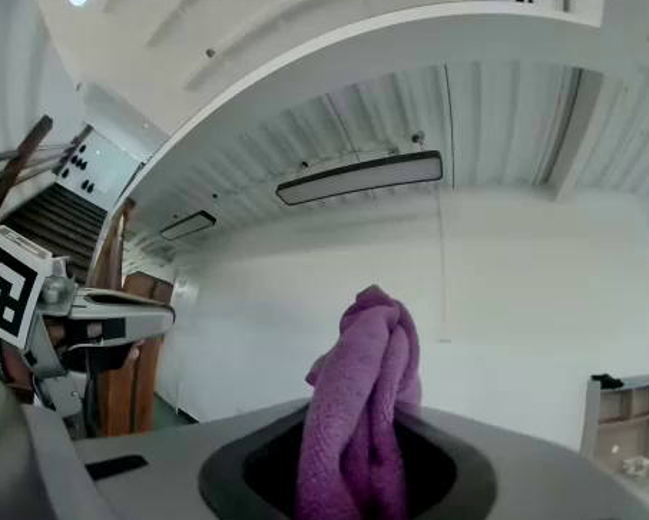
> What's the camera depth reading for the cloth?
Somewhere near 0.08 metres.
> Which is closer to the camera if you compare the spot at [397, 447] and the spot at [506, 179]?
That's the spot at [397, 447].
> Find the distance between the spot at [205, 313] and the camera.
About 2.44 metres.
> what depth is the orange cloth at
I can't find the orange cloth in this picture.
